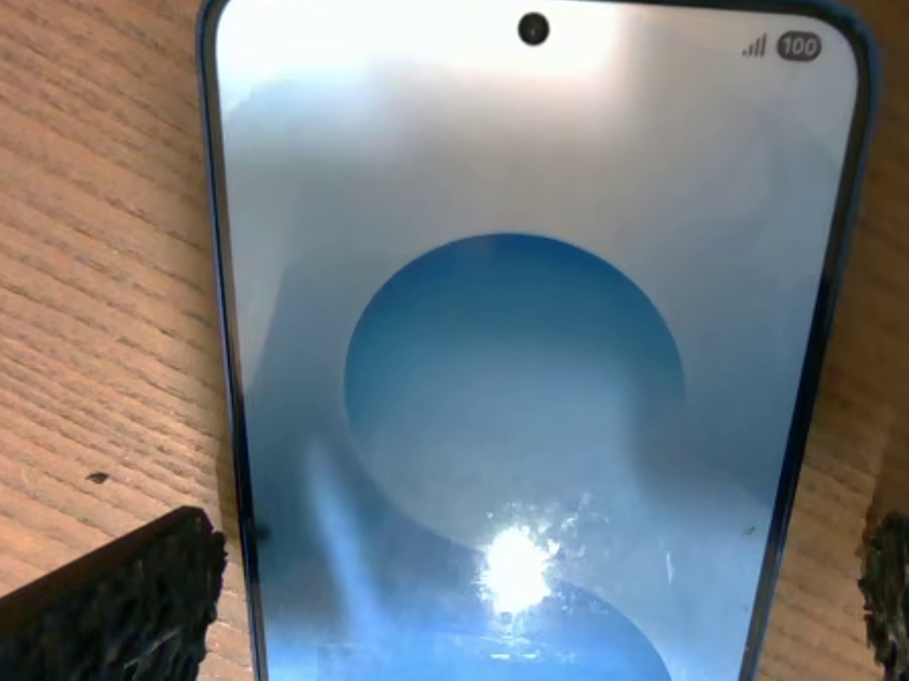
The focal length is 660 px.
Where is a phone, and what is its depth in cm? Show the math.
Position in the image: (533, 159)
Opposite edges: (222, 321), (830, 321)
Apparent size = 830 - 222 = 608 px
Actual size ~ 8.1 cm
Distance = focal length * actual size / apparent size = 660 * 8.1 / 608 = 8.8 cm
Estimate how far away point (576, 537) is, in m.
0.096
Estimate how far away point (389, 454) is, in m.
0.093
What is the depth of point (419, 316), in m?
0.087
